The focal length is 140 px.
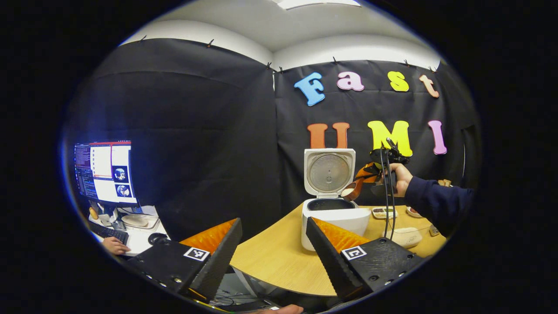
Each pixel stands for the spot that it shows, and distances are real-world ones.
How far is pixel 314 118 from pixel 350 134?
32.4 cm

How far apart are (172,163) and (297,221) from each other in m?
0.763

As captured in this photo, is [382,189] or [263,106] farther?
[263,106]

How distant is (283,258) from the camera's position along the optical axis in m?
0.352

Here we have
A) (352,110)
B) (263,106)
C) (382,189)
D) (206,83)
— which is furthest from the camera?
(263,106)

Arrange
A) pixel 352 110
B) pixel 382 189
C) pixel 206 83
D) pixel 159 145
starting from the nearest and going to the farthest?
pixel 382 189
pixel 159 145
pixel 206 83
pixel 352 110

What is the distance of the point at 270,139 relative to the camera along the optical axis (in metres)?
1.126

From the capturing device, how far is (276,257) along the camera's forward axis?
360 mm

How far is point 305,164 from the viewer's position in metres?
0.608

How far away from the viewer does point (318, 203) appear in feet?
1.868

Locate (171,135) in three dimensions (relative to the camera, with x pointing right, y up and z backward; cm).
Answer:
(-58.4, 14.6, -58.9)

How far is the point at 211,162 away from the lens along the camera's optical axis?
2.572 feet

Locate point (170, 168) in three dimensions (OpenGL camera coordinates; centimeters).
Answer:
(-59.0, -6.3, -59.2)

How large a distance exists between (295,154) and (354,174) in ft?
1.620

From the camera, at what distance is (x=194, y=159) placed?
703mm

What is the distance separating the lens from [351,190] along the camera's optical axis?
1.451 feet

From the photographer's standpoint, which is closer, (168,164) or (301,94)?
(168,164)

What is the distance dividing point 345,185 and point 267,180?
2.106 feet

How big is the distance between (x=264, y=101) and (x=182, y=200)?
1.035 m

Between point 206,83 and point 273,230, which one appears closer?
point 273,230

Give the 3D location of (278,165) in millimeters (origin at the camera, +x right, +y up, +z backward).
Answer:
(2, -59, -1171)

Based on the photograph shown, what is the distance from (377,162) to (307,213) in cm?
28.5

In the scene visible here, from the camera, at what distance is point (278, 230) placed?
56.0 cm
